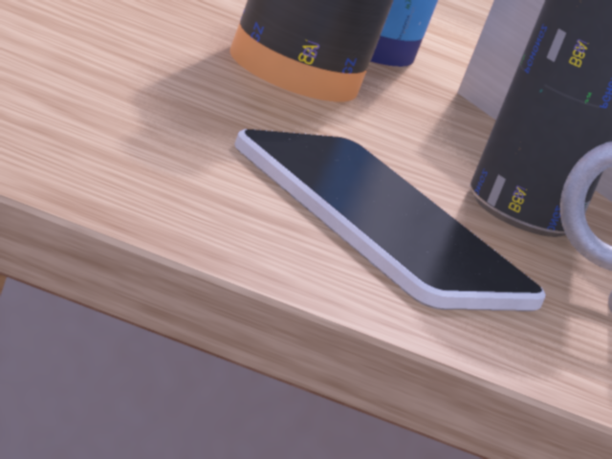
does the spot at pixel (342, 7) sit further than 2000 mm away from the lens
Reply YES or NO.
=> NO.
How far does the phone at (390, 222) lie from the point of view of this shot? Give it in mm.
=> 921
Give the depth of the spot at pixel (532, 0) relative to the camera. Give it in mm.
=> 1125
